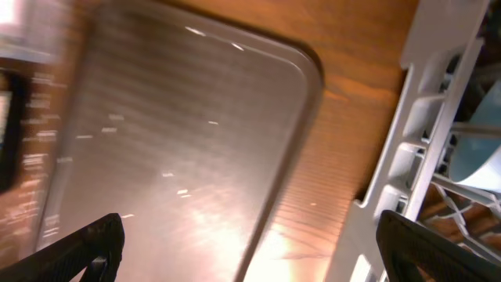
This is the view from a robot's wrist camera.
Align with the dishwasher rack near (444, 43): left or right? right
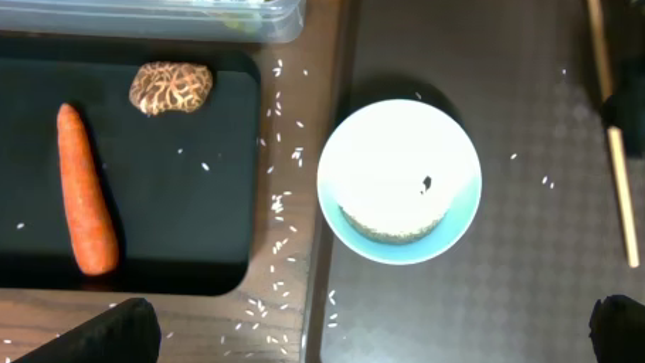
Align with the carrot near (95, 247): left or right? left
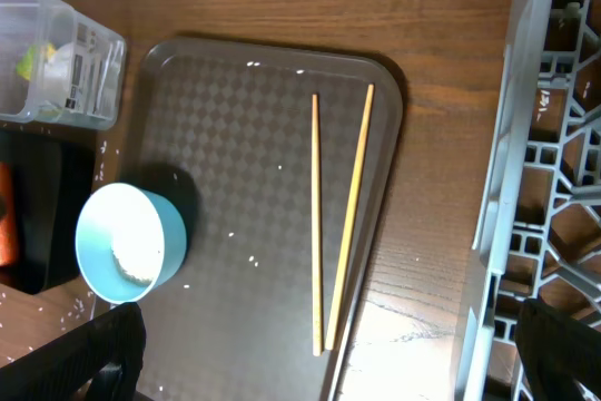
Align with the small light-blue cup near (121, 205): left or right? left
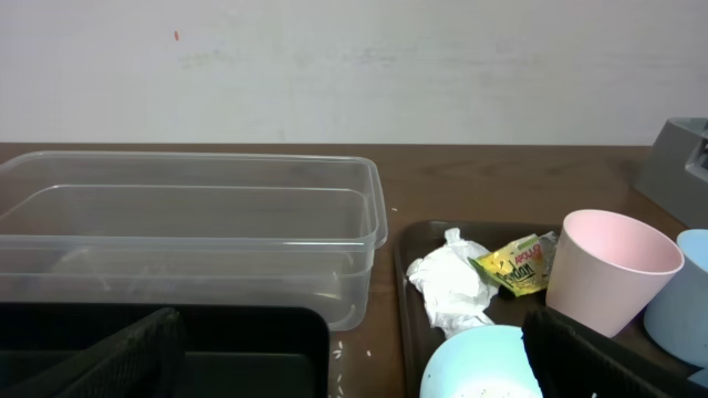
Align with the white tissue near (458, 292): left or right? right
